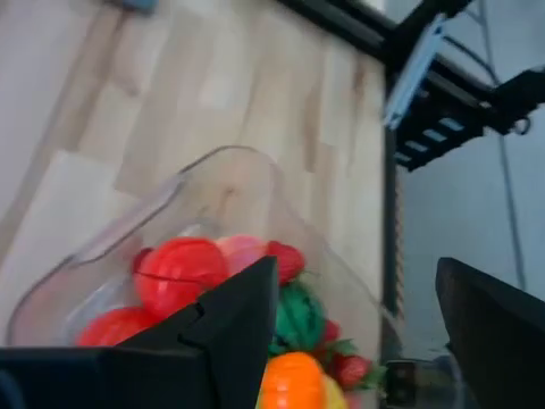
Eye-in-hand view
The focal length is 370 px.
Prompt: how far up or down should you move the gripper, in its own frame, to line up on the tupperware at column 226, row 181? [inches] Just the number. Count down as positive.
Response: 1.5

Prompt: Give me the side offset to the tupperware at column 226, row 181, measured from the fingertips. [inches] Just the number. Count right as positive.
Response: -4.1

